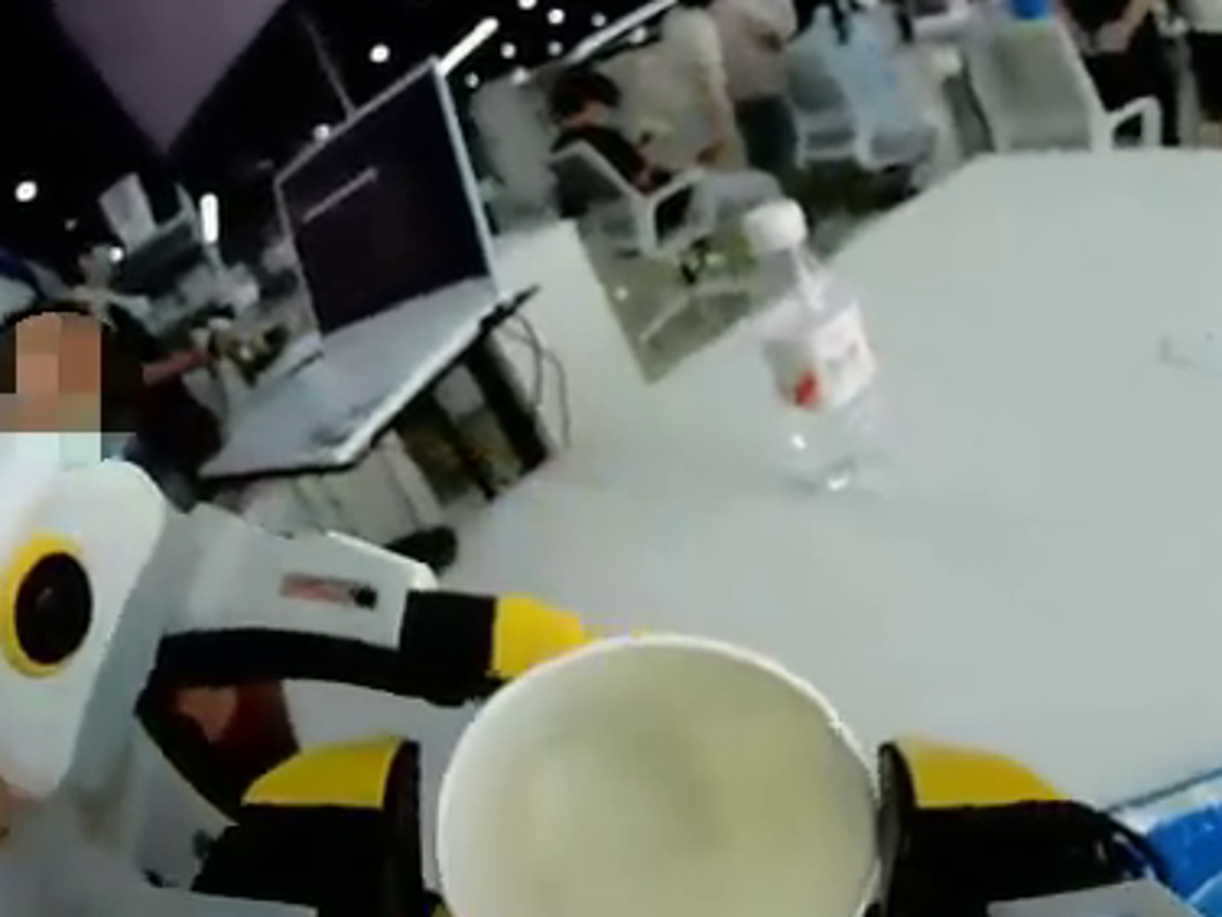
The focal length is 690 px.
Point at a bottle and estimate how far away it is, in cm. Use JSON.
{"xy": [814, 339], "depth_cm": 35.9}
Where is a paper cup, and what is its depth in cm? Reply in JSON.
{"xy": [654, 827], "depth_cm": 10.0}
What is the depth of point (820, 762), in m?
0.101
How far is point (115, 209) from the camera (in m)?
2.908
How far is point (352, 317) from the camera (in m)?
0.750
